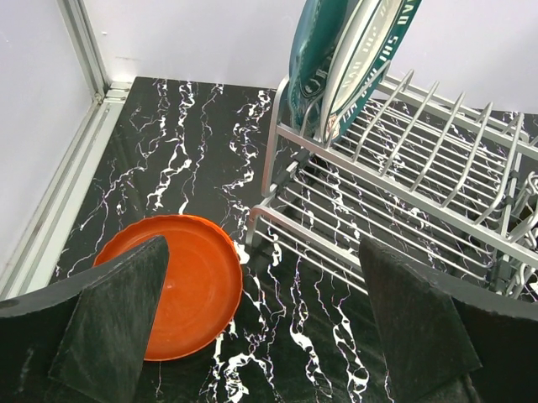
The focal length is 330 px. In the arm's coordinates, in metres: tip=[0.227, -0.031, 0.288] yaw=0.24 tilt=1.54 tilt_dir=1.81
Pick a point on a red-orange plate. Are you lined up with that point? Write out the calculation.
Red-orange plate: at (181, 285)
Where the gripper would land if it went straight down: (241, 375)
Gap right in the picture ≈ -0.080 m
Gap up in the picture ≈ 0.097 m
Picture right, in the arm's axes = (cos(yaw), sin(yaw)) = (cos(0.24), sin(0.24)) = (0.971, 0.238)
Picture up, in the arm's axes = (-sin(yaw), cos(yaw)) = (-0.238, 0.971)
Move = gap right * picture right + gap up * picture up = -0.080 * (0.971, 0.238) + 0.097 * (-0.238, 0.971) = (-0.101, 0.075) m
Goal = tip + move = (0.227, -0.031) + (-0.101, 0.075) = (0.126, 0.044) m
Distance to move = sqrt((-0.101)^2 + 0.075^2) = 0.126 m
Lined up (within 0.02 m)? 0.126 >= 0.02, so no
